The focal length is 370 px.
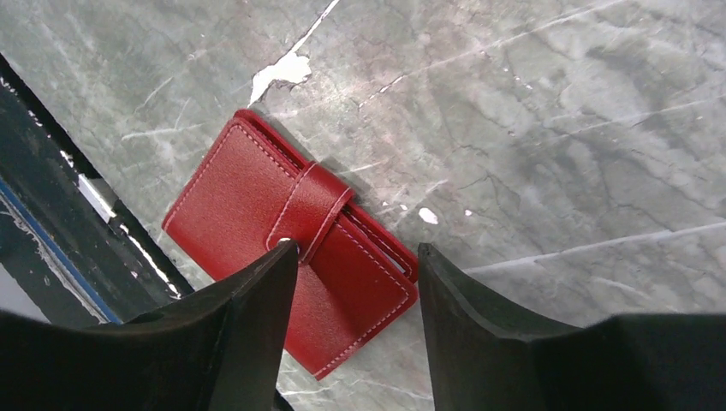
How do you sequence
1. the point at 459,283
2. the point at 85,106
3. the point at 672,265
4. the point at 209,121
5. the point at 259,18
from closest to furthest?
the point at 459,283 → the point at 672,265 → the point at 259,18 → the point at 209,121 → the point at 85,106

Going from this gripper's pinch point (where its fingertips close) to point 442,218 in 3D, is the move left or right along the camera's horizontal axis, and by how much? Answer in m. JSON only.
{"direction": "right", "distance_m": 0.034}

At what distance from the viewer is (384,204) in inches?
6.02

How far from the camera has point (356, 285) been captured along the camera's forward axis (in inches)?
6.18

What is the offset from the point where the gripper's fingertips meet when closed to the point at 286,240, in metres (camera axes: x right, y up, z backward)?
(-0.028, 0.004, -0.001)

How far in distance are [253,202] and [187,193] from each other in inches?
1.38

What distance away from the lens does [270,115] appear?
15.8cm

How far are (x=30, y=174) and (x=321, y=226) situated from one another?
0.20 metres

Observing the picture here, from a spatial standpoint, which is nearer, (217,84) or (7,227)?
(217,84)

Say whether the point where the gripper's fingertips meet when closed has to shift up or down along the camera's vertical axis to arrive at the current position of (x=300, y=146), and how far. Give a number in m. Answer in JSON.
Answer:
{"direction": "up", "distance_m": 0.043}

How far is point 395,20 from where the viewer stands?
0.13 m

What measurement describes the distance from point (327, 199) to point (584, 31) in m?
0.10

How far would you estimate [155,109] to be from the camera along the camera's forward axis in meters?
0.18

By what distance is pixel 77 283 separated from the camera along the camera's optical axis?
0.766ft

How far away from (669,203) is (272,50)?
153mm

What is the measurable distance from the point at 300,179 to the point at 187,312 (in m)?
0.08

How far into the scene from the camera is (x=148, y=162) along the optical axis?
18.9cm

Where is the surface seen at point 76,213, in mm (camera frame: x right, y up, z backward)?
(-174, -6, -218)

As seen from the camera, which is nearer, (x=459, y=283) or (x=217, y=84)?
(x=459, y=283)

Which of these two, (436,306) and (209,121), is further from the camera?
(209,121)

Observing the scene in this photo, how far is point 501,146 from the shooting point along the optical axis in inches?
5.19

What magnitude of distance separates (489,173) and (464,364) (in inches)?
3.10

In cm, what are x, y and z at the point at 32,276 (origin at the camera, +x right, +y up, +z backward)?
(-22.6, -4.9, -24.6)

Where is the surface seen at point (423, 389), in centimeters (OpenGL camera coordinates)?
(2.5, -8.7, -17.4)

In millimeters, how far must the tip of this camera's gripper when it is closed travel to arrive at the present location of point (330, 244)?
12

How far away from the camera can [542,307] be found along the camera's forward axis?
144mm

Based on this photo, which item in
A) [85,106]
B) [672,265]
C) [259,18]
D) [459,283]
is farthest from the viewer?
[85,106]
